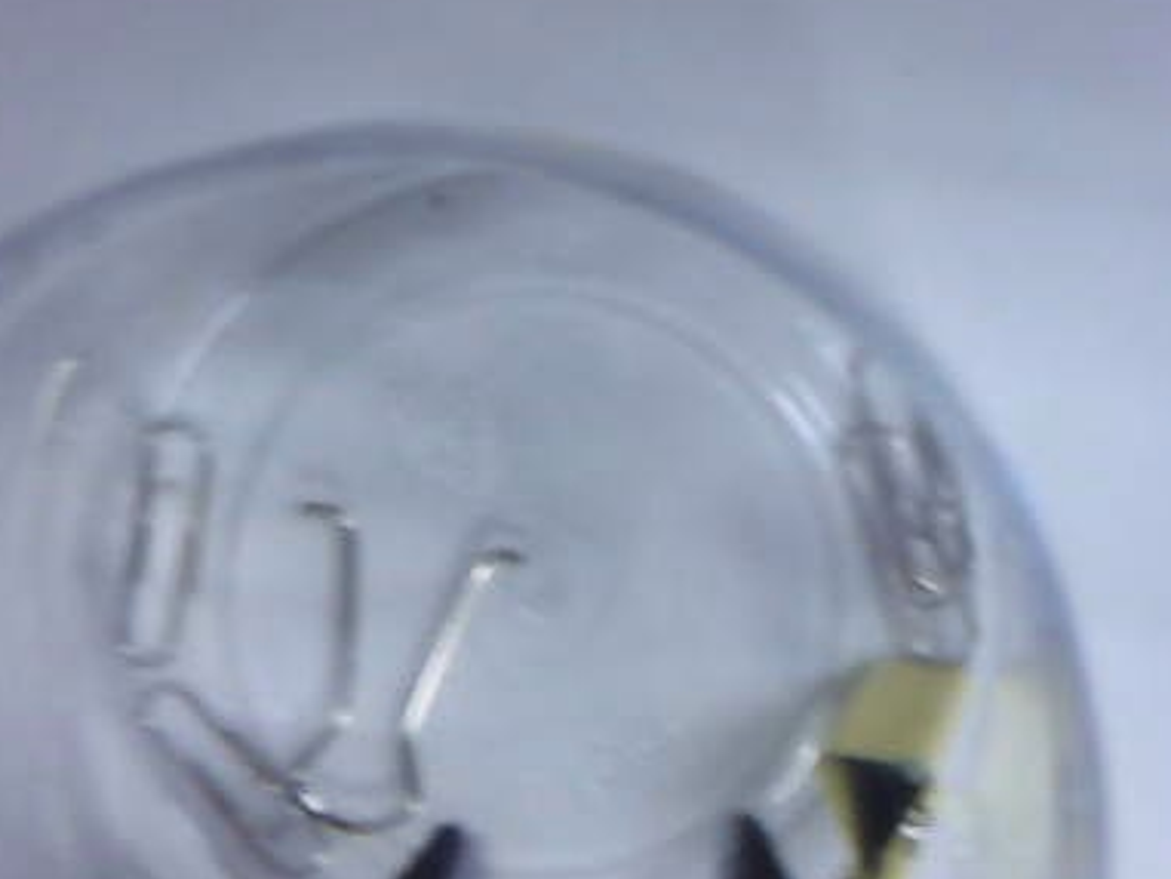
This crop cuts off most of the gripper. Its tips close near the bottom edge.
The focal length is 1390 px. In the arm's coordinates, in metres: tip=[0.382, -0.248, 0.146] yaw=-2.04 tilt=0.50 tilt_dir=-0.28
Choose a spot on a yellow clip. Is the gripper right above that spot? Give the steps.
Yellow clip: pixel (895, 720)
Spot straight below the gripper: (719, 625)
Gap right in the image ≈ 0.021 m
Gap up in the image ≈ -0.005 m
Image right, in the arm's axes = (cos(yaw), sin(yaw)) = (cos(-2.04), sin(-2.04)) = (-0.452, -0.892)
Image up, in the arm's axes = (-sin(yaw), cos(yaw)) = (0.892, -0.452)
Move = gap right × image right + gap up × image up = 0.021 × (-0.452, -0.892) + (-0.005) × (0.892, -0.452) = (-0.014, -0.016) m
Goal = tip + move = (0.382, -0.248) + (-0.014, -0.016) = (0.368, -0.264) m
Distance to move = √((-0.014)² + (-0.016)²) = 0.021 m
Lined up (within 0.02 m)? 0.021 ≥ 0.02, so no
